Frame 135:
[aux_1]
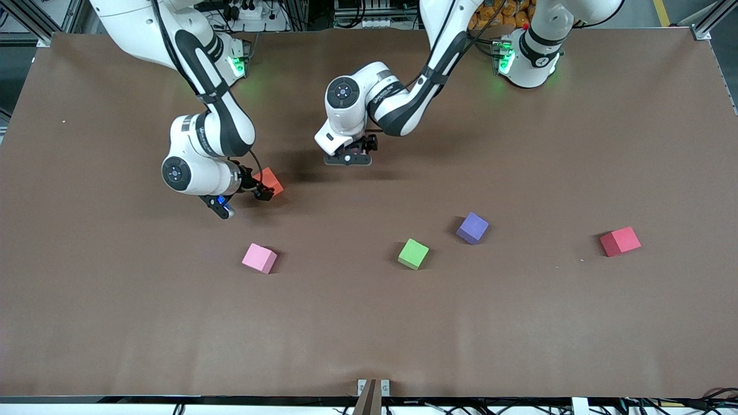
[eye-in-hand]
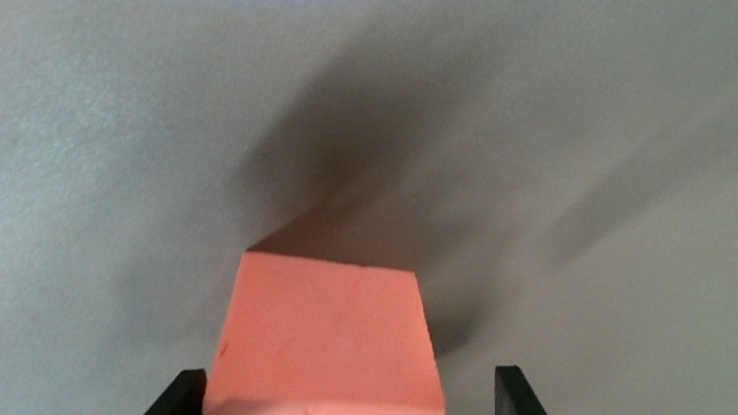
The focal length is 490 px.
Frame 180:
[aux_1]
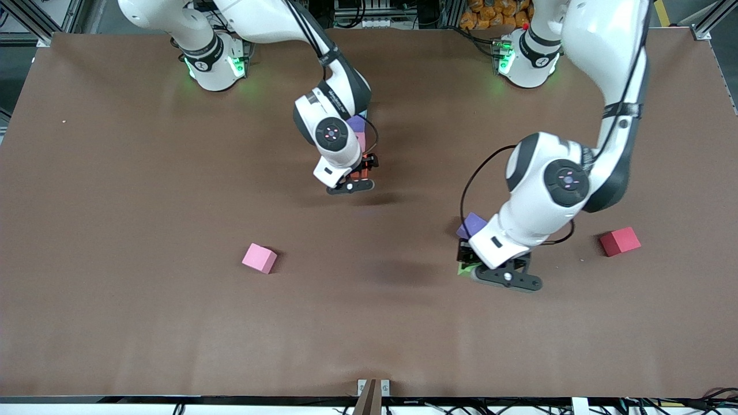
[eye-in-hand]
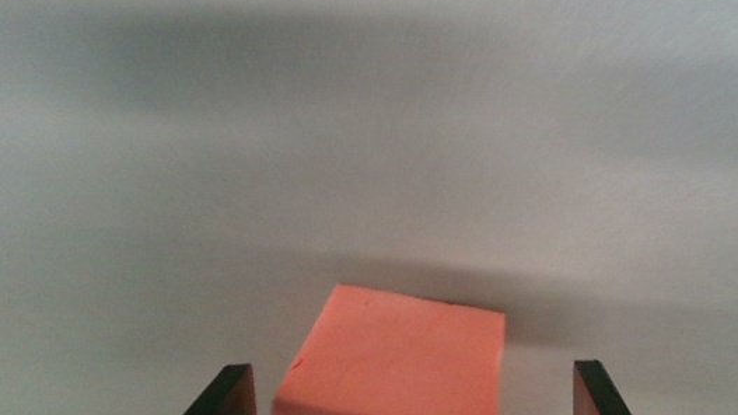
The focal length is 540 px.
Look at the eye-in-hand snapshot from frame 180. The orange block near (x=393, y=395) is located 21mm from the end effector's fingertips.
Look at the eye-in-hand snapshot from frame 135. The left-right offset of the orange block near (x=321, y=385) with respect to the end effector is 6mm to the left.
